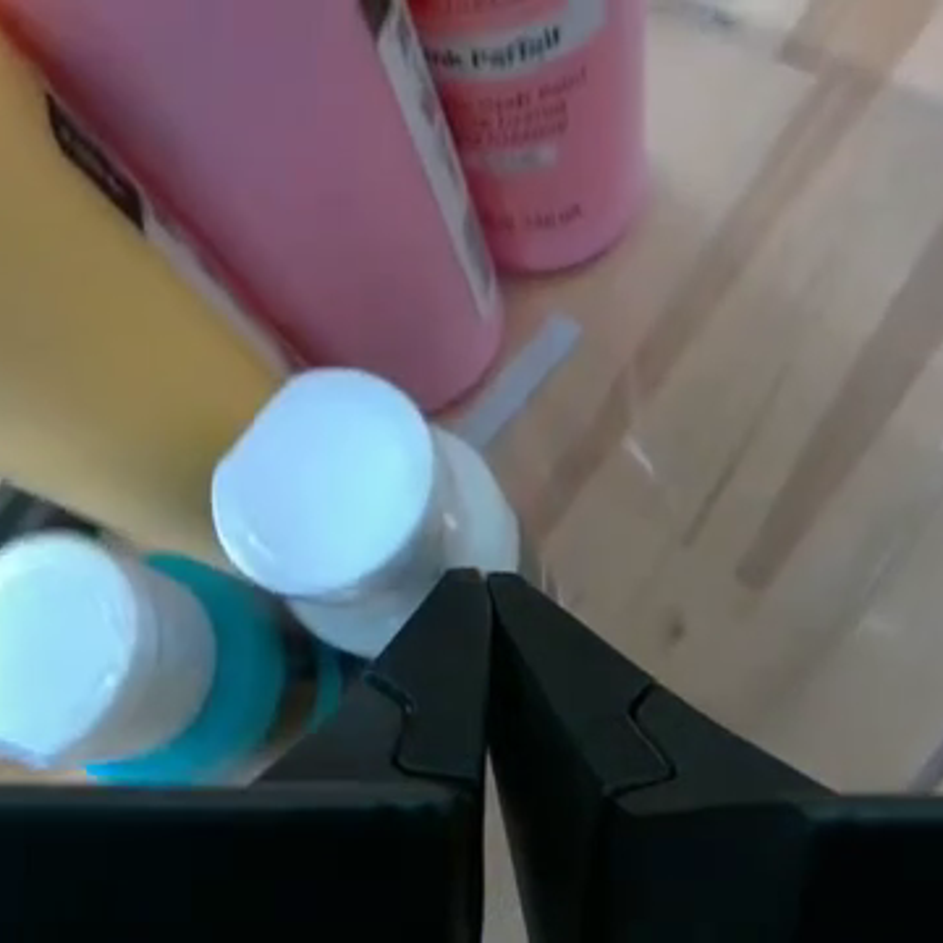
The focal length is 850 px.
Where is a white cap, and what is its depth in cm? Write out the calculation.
Pixel: (77, 645)
Endpoints: (27, 760), (127, 558)
Apparent size = √((127 − 27)² + (760 − 558)²) = 225 px
Actual size ≈ 2.5 cm
Distance from the camera = focal length × actual size ÷ apparent size = 850 × 2.5 ÷ 225 = 9.4 cm
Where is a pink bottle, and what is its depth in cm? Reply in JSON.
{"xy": [258, 103], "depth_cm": 10.4}
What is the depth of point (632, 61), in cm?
15.8
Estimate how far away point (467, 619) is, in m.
0.089
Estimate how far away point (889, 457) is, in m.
0.176
